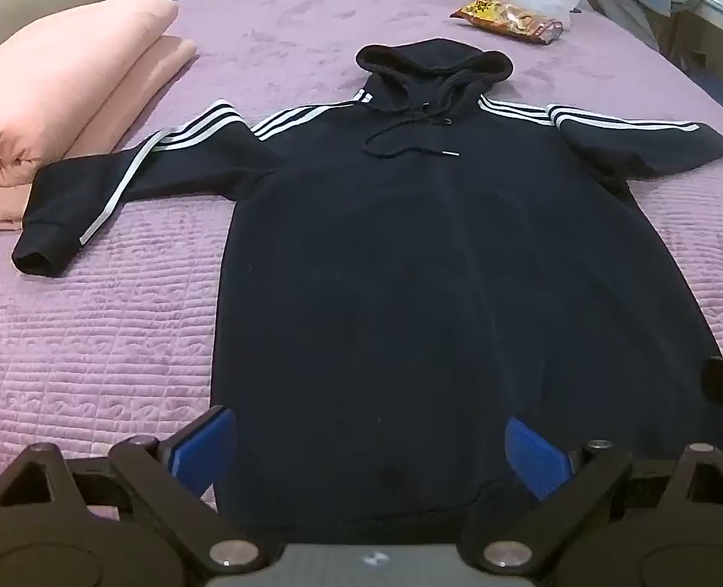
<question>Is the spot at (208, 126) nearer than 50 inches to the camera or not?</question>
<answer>yes</answer>
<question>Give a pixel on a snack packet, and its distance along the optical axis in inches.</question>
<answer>(514, 23), 37.8 inches</answer>
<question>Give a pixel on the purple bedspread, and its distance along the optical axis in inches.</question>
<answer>(63, 348), 15.6 inches</answer>
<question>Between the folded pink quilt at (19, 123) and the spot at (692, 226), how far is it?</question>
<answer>35.2 inches</answer>
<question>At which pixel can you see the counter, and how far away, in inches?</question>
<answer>not visible</answer>
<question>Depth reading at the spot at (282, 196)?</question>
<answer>20.6 inches</answer>
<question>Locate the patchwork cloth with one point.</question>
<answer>not in frame</answer>
